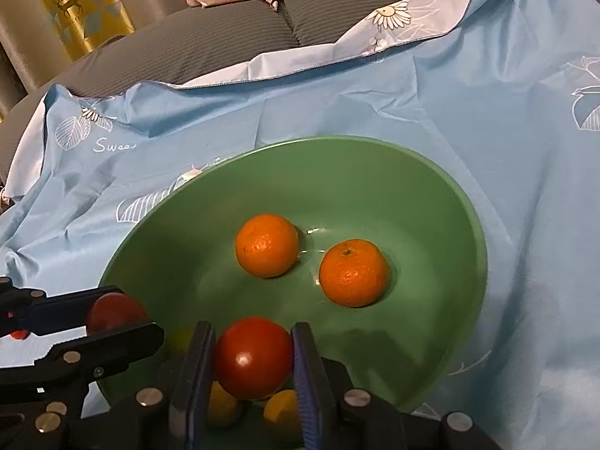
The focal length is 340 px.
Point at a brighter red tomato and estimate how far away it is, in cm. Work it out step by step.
Pixel: (255, 351)
Endpoints: (253, 316), (253, 399)
Size in the image = 399 − 316 = 83 px
Physical size ≈ 2.8 cm
Distance from the camera = focal length × physical size ÷ size in the image = 340 × 2.8 ÷ 83 = 11.5 cm
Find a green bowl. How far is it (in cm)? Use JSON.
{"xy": [338, 188], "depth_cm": 22.8}
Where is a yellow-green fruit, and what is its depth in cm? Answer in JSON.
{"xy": [280, 411], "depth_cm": 15.4}
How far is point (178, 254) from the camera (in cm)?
24.4
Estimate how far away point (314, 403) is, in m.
0.077
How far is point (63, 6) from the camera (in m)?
0.734
